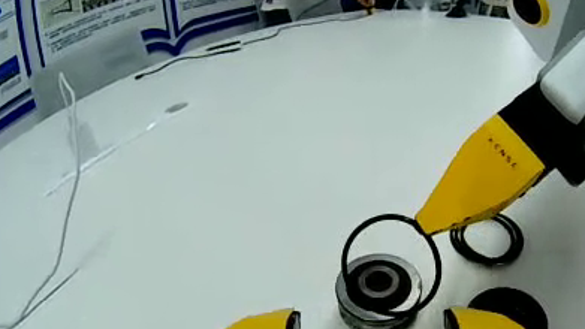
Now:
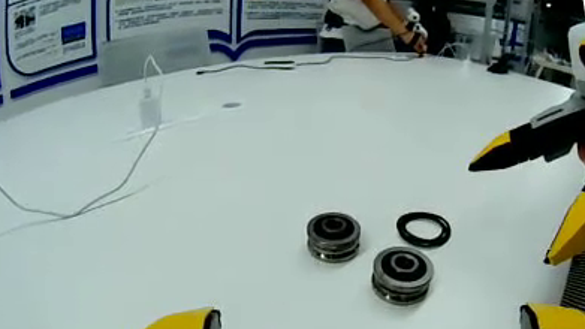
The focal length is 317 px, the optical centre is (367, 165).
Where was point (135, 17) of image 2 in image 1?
[66, 35]
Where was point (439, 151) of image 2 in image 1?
[446, 118]
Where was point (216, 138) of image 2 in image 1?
[163, 158]
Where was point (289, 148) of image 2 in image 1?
[259, 152]
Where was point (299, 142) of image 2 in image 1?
[270, 140]
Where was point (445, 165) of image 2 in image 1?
[462, 135]
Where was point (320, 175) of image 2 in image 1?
[313, 186]
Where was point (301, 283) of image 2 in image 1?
out of view
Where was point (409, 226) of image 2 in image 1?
[462, 241]
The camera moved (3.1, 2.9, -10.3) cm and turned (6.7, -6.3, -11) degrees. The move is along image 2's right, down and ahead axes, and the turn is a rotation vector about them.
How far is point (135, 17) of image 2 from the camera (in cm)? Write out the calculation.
In image 1: (66, 35)
Lens distortion: too large to triangulate
Estimated depth ≈ 149.8 cm
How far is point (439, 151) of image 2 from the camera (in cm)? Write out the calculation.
In image 1: (446, 118)
Lens distortion: small
Without the rotation = (446, 118) rotated by (-6.7, 6.3, 11) degrees = (488, 174)
Shift in x = 488 - 439 = 49 px
Pixels from centre = 488 - 367 = 121 px
Depth = (focal length × move right - pixels from centre × move ahead) / shift = (317 × 3.1 - 121 × (-10.3)) / 49 = (982.7 - (-1246.3)) / 49 = 2229 / 49 = 45.5 cm
